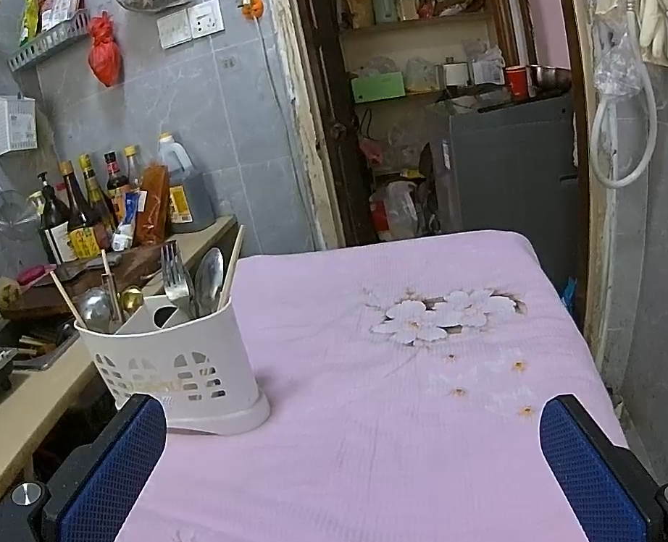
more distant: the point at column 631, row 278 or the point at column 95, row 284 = the point at column 631, row 278
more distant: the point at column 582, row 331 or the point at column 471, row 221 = the point at column 471, row 221
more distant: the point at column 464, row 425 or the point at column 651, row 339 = the point at column 651, row 339
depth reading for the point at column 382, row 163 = 214.7cm
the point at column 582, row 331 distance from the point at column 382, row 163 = 129.5cm
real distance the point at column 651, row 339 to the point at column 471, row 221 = 68.9cm
